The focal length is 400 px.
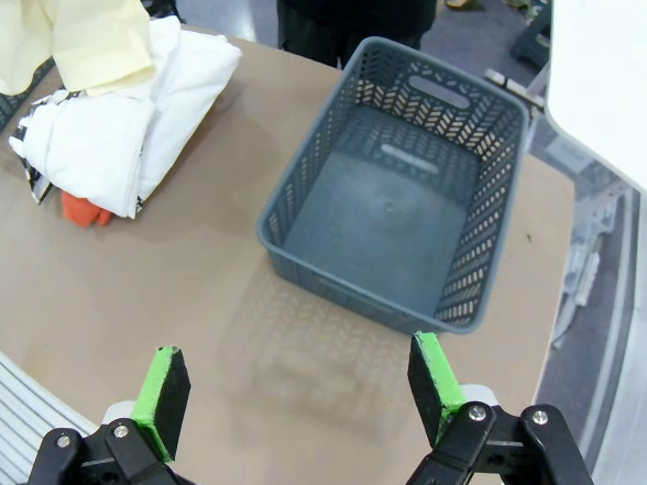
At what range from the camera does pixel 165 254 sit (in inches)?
18.24

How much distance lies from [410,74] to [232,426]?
476 millimetres

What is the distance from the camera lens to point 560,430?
8.2 cm

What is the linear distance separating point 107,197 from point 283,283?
0.761ft

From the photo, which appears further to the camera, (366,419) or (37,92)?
(37,92)

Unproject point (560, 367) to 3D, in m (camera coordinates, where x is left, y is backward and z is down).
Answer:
(-0.936, -1.332, 0.489)

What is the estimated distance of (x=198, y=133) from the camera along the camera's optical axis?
0.523 metres

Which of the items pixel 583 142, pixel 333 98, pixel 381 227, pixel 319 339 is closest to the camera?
pixel 333 98

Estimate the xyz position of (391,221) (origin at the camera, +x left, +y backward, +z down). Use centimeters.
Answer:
(-8.5, -50.1, -2.6)

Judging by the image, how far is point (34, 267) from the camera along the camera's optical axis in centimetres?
43.9

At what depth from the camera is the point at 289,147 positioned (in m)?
0.527

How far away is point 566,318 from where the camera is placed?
1380 mm

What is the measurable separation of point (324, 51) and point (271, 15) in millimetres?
1233

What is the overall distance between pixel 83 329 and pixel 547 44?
2.362 meters

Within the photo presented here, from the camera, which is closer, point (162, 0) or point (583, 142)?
point (583, 142)

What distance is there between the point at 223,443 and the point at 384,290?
258 millimetres

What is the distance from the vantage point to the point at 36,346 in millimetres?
406

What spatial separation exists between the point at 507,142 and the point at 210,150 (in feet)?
1.268

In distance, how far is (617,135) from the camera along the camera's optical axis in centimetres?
61.8

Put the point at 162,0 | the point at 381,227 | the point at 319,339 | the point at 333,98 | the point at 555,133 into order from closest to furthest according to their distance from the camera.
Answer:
1. the point at 333,98
2. the point at 319,339
3. the point at 381,227
4. the point at 555,133
5. the point at 162,0

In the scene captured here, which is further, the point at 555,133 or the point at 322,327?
the point at 555,133

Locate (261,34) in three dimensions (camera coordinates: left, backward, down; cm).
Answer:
(29.7, -174.5, -100.7)

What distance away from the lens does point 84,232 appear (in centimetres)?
46.2
